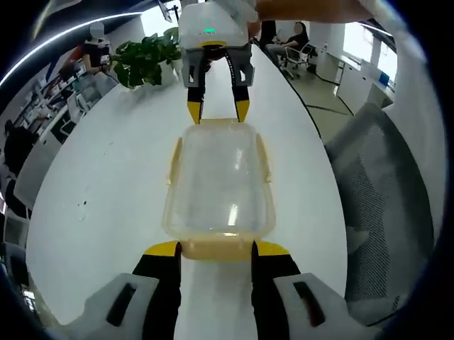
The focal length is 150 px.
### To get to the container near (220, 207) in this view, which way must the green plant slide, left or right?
right

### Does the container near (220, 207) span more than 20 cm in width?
no

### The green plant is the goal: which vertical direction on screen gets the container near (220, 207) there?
up

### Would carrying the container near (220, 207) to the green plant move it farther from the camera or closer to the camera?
farther

